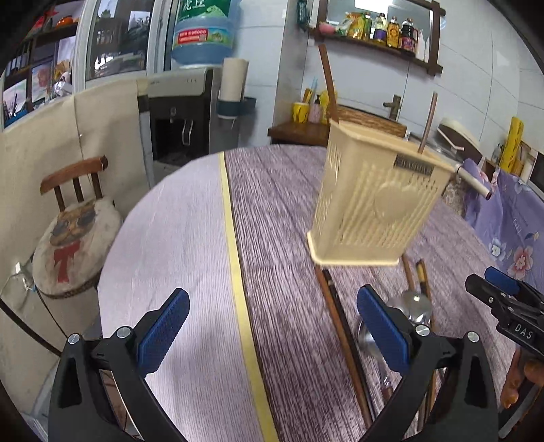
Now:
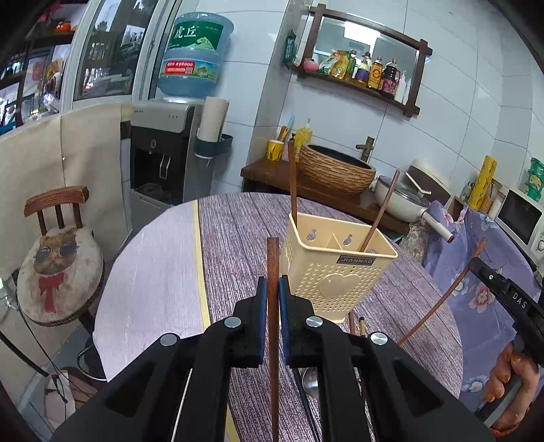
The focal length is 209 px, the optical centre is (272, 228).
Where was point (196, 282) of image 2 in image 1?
[223, 220]
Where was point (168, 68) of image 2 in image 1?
[180, 38]
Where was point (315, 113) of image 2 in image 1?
[338, 74]
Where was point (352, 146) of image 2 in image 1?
[380, 105]
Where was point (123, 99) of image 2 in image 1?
[138, 74]
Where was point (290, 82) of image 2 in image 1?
[308, 46]
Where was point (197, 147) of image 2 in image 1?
[219, 109]
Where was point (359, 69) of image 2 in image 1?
[376, 29]
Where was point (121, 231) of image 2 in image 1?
hidden
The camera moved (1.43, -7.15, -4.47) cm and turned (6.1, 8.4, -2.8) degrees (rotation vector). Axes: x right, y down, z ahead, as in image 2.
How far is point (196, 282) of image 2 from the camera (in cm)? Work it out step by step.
Match in image 1: (223, 220)
Lens distortion: too large to triangulate
Estimated depth: about 31.5 cm
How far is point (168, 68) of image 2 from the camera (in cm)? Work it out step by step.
Match in image 1: (180, 38)
Lens distortion: too large to triangulate
Estimated depth: about 53.9 cm
